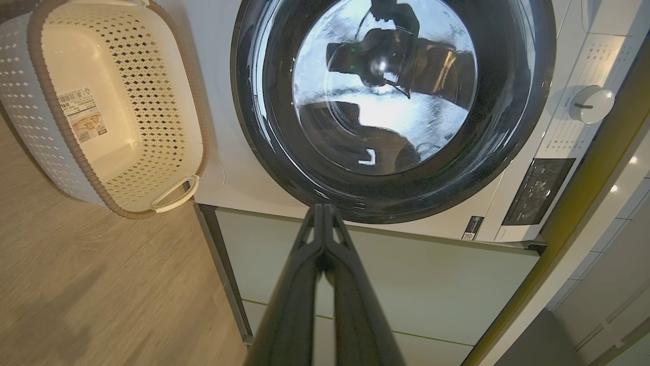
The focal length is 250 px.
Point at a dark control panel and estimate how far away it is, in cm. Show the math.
Pixel: (538, 190)
Opposite edges: (519, 225), (555, 158)
Apparent size = √((555 - 519)² + (225 - 158)²) = 76 px
True size ≈ 14.0 cm
Distance = focal length × true size / apparent size = 250 × 14.0 / 76 = 46.1 cm
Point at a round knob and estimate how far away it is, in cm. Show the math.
Pixel: (589, 104)
Opposite edges: (584, 123), (598, 86)
Apparent size = √((598 - 584)² + (123 - 86)²) = 40 px
True size ≈ 5.4 cm
Distance = focal length × true size / apparent size = 250 × 5.4 / 40 = 33.8 cm
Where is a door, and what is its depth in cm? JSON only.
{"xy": [263, 126], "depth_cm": 44.8}
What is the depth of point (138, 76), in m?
0.444
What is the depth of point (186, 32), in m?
0.438
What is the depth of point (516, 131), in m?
0.367
